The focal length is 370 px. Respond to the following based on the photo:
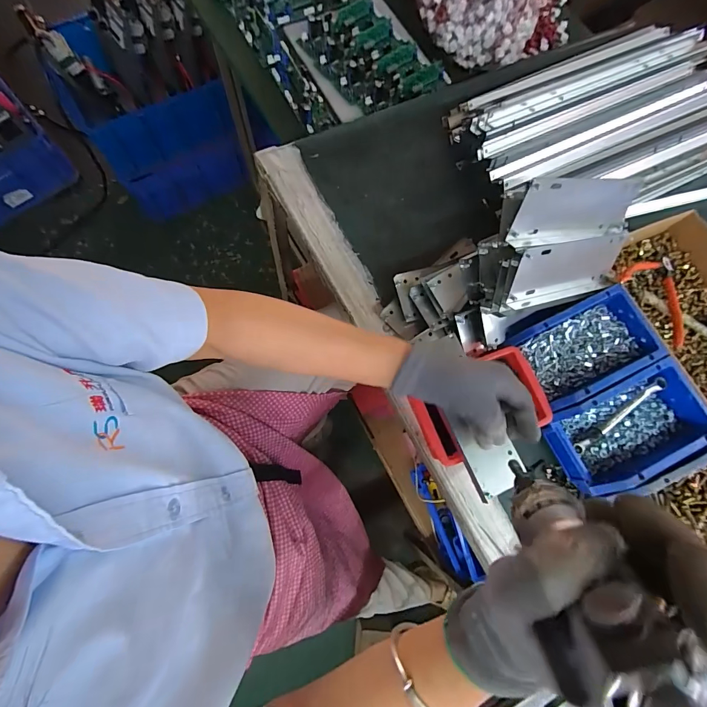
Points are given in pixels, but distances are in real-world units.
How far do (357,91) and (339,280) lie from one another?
15.80 inches

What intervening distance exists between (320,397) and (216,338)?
324mm

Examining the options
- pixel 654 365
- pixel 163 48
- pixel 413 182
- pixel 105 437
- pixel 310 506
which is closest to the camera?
pixel 105 437

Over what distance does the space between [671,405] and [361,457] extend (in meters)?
0.804

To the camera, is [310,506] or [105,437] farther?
[310,506]

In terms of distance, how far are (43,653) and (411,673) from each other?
0.198 m

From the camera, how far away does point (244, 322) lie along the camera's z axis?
13.49 inches

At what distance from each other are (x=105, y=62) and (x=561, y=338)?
60.49 inches

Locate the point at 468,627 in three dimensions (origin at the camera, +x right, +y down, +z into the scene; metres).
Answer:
(0.064, 0.153, 0.209)

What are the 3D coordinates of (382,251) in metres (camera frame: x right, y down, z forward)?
(0.042, -0.147, 0.540)

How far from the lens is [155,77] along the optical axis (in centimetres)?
120.8

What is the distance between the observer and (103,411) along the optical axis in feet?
0.787

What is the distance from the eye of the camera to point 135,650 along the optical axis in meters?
0.205

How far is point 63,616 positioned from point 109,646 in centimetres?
3.3

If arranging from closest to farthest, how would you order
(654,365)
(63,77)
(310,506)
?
1. (654,365)
2. (310,506)
3. (63,77)

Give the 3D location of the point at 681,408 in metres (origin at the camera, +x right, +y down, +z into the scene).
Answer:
(0.392, 0.066, 0.448)

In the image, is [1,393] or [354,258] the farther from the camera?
[354,258]

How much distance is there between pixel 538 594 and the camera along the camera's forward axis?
156mm

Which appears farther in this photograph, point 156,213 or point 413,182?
point 156,213

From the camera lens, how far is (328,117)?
25.81 inches

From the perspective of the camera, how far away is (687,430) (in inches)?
17.58

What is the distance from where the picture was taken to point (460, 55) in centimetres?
70.5

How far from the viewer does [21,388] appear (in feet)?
0.673
